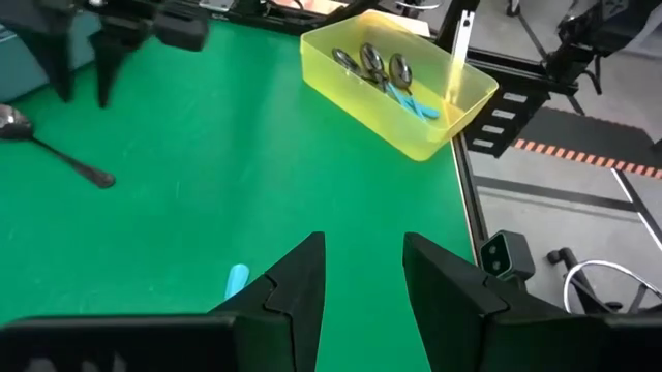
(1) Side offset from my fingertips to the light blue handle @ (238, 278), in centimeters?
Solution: 10.0 centimeters to the left
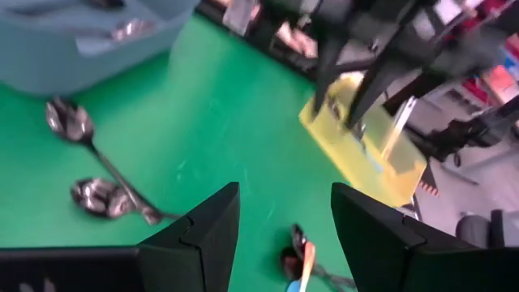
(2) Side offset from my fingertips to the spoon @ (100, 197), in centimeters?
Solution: 16.8 centimeters to the left
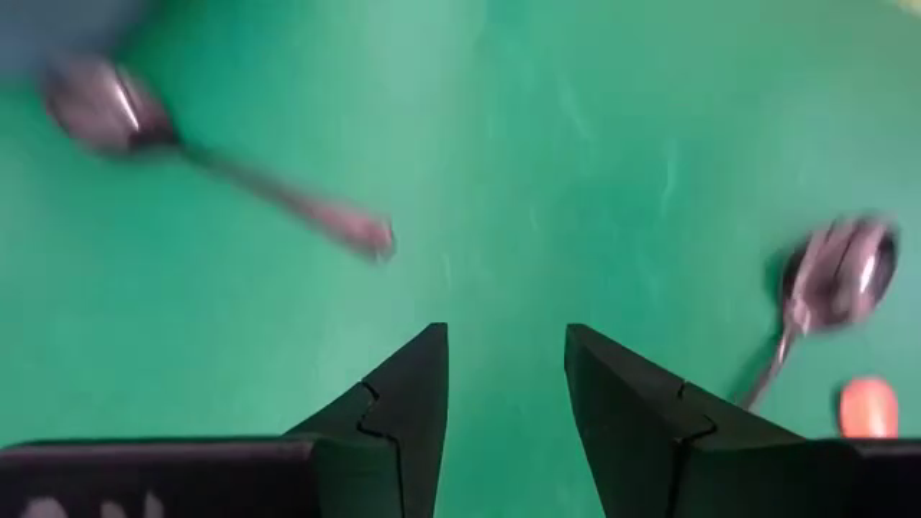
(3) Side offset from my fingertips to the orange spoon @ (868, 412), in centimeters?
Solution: 15.4 centimeters to the right
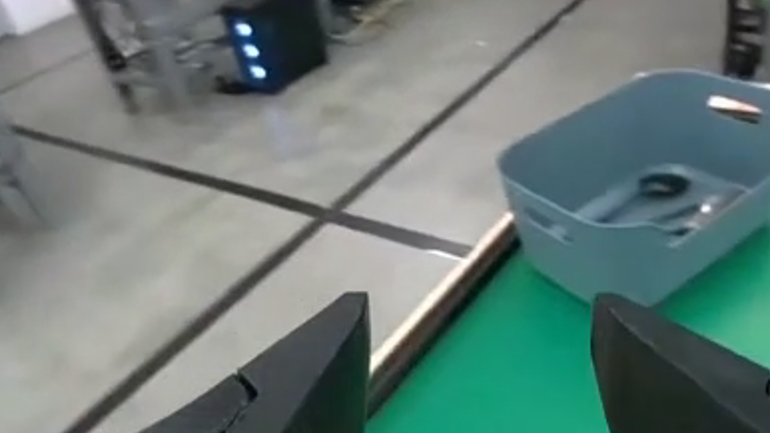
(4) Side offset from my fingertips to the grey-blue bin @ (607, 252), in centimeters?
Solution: 14.0 centimeters to the right
